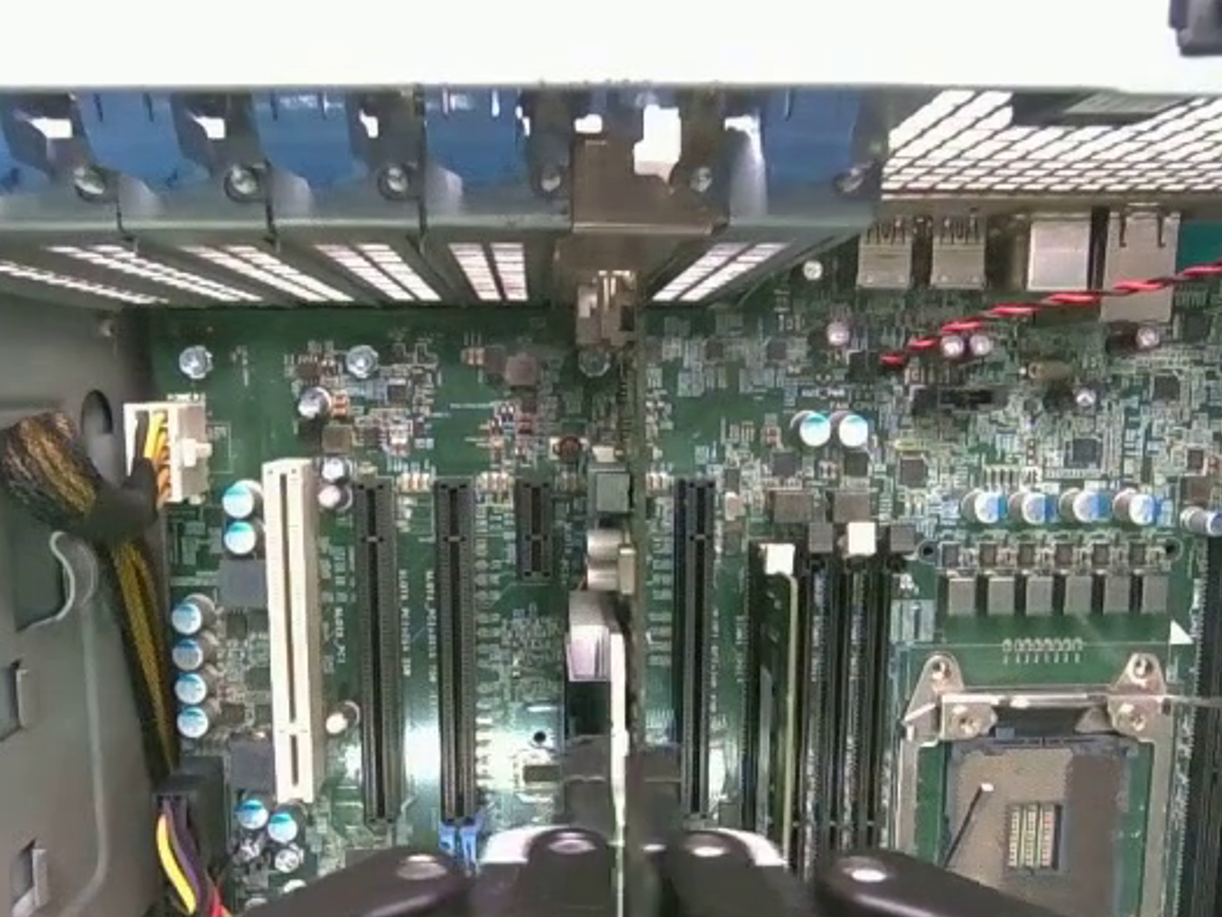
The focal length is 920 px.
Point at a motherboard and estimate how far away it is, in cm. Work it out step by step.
Location: (903, 589)
Opposite edges: (174, 621), (1207, 601)
Size in the image = sqrt((1207 - 174)**2 + (621 - 601)**2) = 1033 px
Actual size ~ 27.2 cm
Distance = focal length * actual size / size in the image = 920 * 27.2 / 1033 = 24.2 cm
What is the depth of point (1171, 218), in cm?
20.4
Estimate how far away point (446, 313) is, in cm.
23.2
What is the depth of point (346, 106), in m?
0.109
